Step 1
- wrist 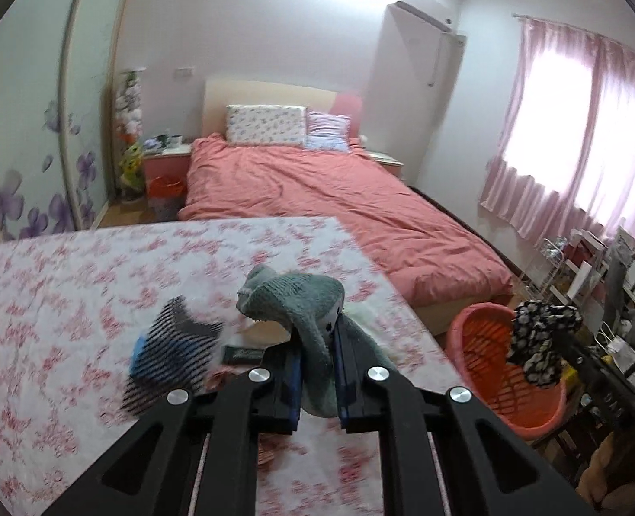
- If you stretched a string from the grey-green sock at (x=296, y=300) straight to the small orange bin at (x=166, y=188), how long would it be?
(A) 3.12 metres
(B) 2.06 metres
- B
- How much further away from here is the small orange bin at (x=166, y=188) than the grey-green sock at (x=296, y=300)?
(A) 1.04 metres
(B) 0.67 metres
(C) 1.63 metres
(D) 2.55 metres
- C
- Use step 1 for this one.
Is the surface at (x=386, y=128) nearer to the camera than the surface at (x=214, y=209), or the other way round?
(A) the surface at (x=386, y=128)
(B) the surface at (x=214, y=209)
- B
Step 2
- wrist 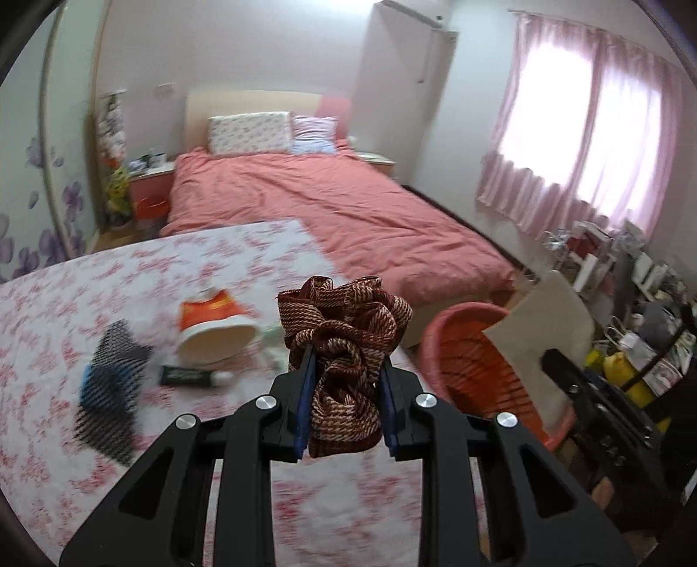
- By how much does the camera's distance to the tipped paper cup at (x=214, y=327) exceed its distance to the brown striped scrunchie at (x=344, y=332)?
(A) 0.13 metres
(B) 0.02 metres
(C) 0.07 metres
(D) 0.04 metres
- A
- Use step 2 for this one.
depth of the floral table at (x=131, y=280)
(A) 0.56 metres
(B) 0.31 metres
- B
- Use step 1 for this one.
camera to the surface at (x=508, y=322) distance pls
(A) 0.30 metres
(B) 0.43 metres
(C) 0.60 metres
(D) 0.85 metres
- B
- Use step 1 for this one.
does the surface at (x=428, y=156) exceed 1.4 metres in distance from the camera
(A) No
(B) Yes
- B
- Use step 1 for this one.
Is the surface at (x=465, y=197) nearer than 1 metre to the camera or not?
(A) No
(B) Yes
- A
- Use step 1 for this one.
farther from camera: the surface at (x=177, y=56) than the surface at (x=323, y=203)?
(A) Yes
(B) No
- A
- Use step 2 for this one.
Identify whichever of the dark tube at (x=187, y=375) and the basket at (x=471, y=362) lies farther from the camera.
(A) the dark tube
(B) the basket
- B
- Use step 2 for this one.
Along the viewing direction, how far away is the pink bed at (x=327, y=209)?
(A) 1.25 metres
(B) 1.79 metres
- A
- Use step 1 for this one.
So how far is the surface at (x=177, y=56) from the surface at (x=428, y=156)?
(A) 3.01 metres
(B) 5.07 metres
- A
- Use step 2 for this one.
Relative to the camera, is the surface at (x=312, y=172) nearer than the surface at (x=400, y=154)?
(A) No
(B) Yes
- B
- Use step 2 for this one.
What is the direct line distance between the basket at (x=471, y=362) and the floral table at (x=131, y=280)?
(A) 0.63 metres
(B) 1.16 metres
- A
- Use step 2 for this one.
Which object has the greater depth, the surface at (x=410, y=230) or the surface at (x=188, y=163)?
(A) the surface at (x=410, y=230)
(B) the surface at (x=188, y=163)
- B
